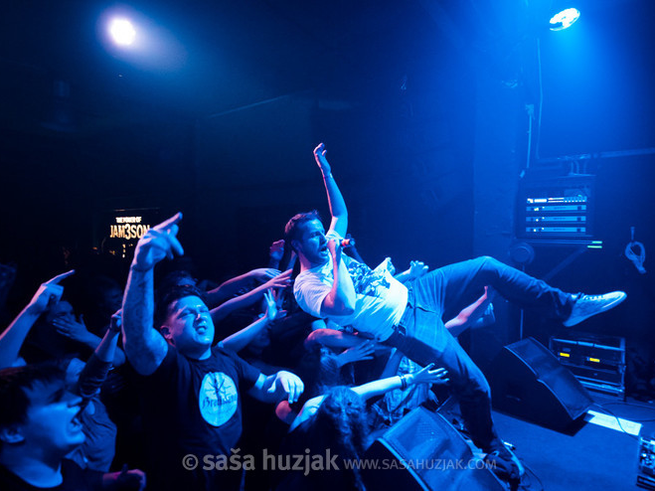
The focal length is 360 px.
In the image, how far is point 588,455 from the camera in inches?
89.0

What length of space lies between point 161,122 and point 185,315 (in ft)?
19.4

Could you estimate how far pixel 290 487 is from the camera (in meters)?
1.49

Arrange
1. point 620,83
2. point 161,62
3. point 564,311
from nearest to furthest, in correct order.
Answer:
point 564,311
point 620,83
point 161,62

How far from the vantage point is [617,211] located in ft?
11.2

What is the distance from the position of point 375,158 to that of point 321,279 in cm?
263

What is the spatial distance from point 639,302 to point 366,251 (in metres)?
2.81

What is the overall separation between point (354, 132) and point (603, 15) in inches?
107

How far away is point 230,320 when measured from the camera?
2.83 metres

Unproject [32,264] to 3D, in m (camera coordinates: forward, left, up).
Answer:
(6.17, 5.00, -0.33)

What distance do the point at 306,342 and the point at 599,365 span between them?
8.77 ft

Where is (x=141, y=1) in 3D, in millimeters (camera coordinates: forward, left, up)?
(2957, 1520, 2000)

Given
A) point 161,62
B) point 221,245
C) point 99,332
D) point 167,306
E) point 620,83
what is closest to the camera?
point 167,306

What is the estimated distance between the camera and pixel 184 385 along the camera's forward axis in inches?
61.2

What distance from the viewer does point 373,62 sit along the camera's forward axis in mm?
4194

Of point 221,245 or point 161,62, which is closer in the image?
point 161,62

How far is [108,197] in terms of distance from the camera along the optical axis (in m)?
7.73

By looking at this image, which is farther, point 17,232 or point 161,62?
point 17,232

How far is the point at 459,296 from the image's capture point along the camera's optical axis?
2379mm

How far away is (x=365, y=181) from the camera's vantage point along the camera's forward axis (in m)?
4.54

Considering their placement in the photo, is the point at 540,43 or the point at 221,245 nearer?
the point at 540,43

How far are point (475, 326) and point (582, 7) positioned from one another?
323 cm

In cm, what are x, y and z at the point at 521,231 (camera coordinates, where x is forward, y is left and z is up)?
(336, -186, 14)
